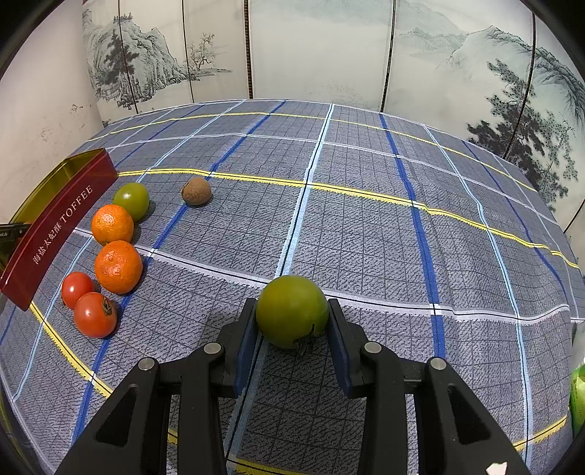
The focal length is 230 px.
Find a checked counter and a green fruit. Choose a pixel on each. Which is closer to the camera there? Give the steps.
Checked counter: at (366, 219), depth ≈ 17.8 cm
Green fruit: at (293, 312), depth ≈ 9.4 cm
Depths: 9.4 < 17.8
Closer to the camera: green fruit
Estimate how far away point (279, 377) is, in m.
0.10
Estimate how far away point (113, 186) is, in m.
0.23
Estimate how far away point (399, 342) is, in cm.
11.3
